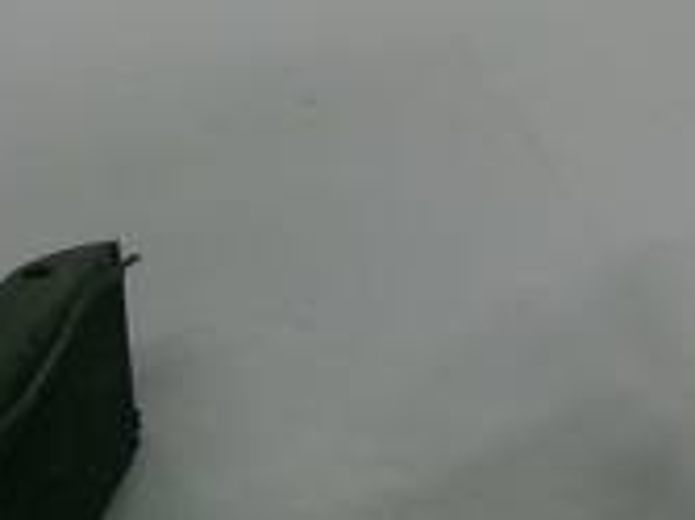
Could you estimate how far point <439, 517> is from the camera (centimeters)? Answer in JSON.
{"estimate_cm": 10.3}
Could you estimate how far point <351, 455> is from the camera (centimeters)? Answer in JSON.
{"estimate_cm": 10.6}
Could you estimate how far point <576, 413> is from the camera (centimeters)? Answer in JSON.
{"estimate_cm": 11.2}
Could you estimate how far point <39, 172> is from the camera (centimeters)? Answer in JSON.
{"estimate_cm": 12.1}
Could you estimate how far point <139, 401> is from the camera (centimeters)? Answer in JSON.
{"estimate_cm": 10.7}
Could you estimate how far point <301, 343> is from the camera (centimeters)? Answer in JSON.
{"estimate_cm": 11.3}
